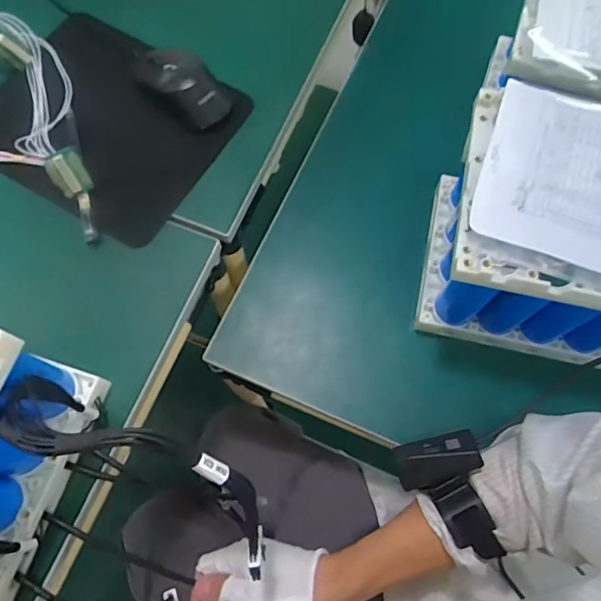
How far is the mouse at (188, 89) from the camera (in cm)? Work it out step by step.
Opposite edges: (147, 51), (225, 118)
Real size ~ 10.5 cm
Size in the image = sqrt((225 - 147)**2 + (118 - 51)**2) = 103 px
Focal length ~ 510 px
Depth = focal length * real size / size in the image = 510 * 10.5 / 103 = 52.0 cm
